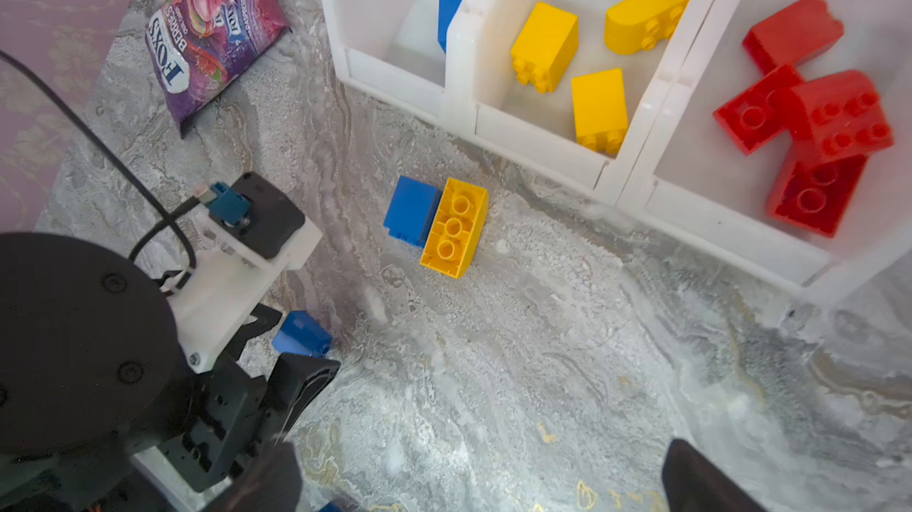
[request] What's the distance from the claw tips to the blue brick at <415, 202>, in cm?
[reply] 20.1
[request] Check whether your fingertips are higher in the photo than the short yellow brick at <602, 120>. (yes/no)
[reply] No
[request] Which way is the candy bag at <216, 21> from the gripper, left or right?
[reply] left
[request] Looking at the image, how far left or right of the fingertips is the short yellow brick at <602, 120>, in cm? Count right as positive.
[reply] +7.9
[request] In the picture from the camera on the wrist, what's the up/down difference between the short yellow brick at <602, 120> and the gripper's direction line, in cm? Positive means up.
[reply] +5.3
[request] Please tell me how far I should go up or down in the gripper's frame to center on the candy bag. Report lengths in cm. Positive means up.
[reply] +11.4
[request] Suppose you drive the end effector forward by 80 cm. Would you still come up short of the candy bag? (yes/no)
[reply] No
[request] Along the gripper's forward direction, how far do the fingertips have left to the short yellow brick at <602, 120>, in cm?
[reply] 18.7
